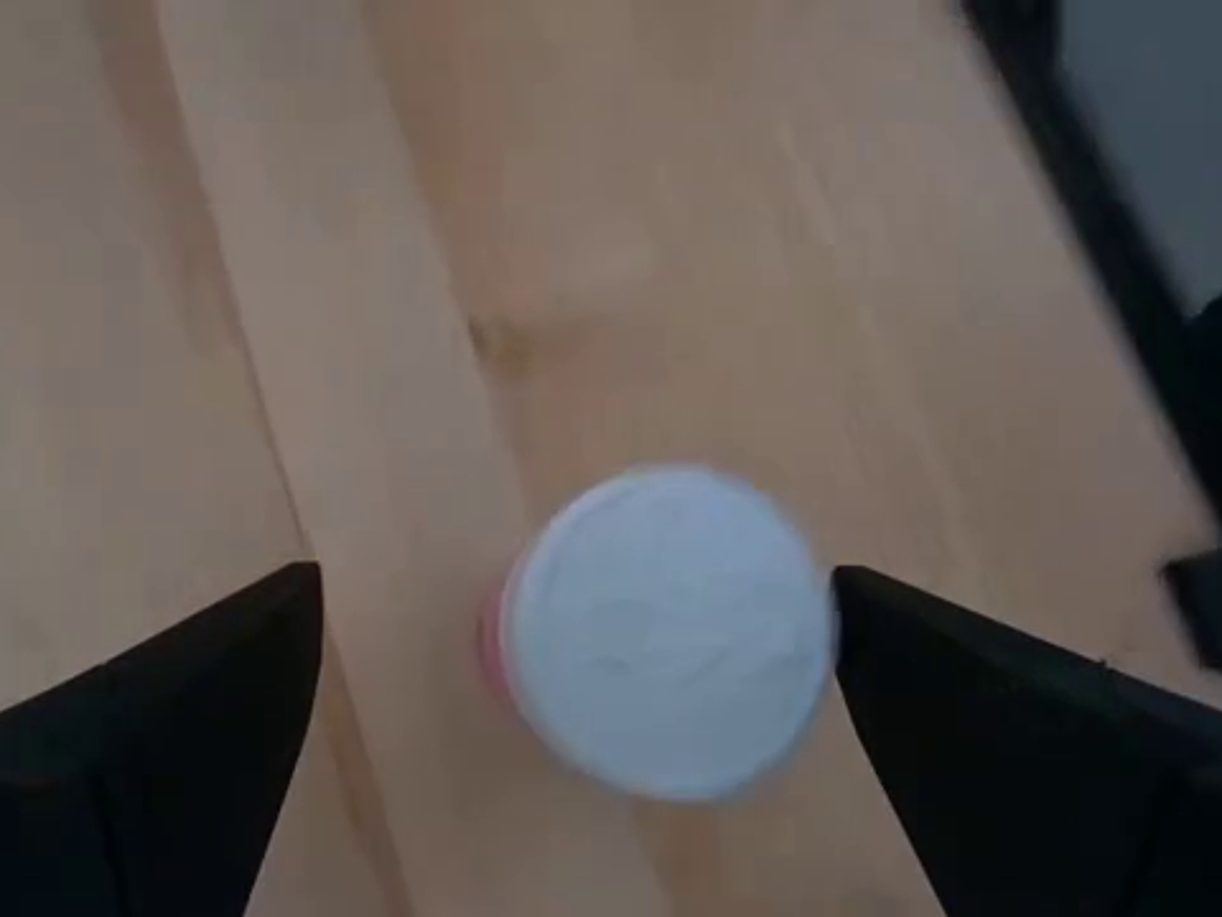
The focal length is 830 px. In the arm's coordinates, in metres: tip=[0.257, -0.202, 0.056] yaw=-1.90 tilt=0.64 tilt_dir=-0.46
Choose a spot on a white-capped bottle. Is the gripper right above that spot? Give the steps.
White-capped bottle: at (665, 632)
Spot straight below the gripper: (591, 610)
Offset right in the image: about 0.008 m
Offset up in the image: about -0.004 m
Image right, in the arm's axes = (cos(yaw), sin(yaw)) = (cos(-1.90), sin(-1.90)) = (-0.323, -0.946)
Image up, in the arm's axes = (-sin(yaw), cos(yaw)) = (0.946, -0.323)
Move = offset right * image right + offset up * image up = 0.008 * (-0.323, -0.946) + (-0.004) * (0.946, -0.323) = (-0.006, -0.006) m
Goal = tip + move = (0.257, -0.202) + (-0.006, -0.006) = (0.251, -0.208) m
Length of the move = sqrt((-0.006)^2 + (-0.006)^2) = 0.008 m
Lined up (within 0.02 m)? 0.008 < 0.02, so yes
